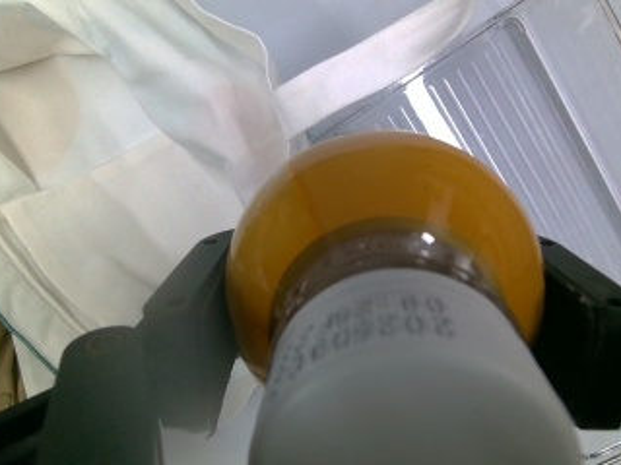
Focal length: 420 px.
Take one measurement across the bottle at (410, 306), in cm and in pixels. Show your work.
Physical span ≈ 6.2 cm
Endpoints: (236, 331), (542, 288)
Span in pixels = √((542 − 236)² + (331 − 288)²) = 309 px
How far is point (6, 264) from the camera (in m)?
0.25
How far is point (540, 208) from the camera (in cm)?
29.2
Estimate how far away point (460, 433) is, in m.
0.05
